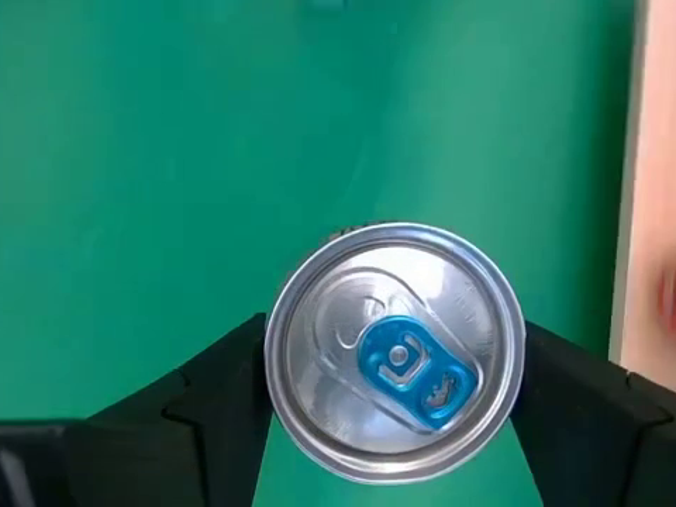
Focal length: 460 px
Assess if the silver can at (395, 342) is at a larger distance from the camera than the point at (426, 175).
No.

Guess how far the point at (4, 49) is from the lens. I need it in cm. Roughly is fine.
About 30 centimetres.

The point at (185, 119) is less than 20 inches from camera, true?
Yes.

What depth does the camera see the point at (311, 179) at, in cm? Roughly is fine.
About 29 centimetres.

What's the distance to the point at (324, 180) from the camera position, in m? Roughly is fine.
About 0.29 metres.

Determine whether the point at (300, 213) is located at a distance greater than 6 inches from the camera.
Yes.

